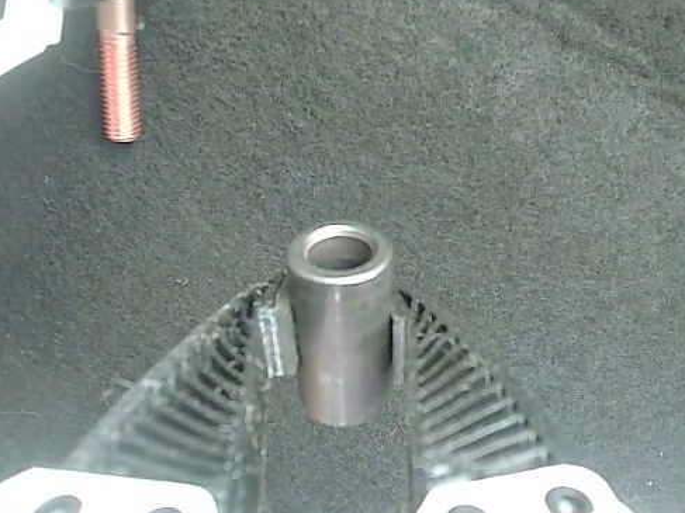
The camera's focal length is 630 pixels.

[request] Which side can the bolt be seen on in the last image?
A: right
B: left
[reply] B: left
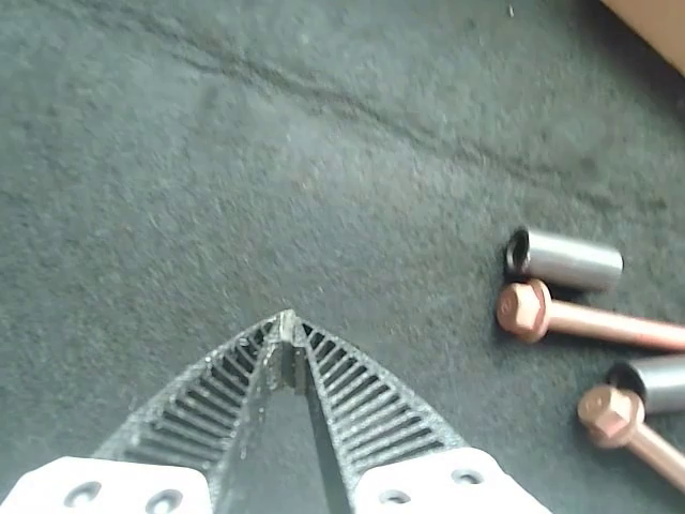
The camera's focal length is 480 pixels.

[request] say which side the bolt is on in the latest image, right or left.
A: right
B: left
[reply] A: right
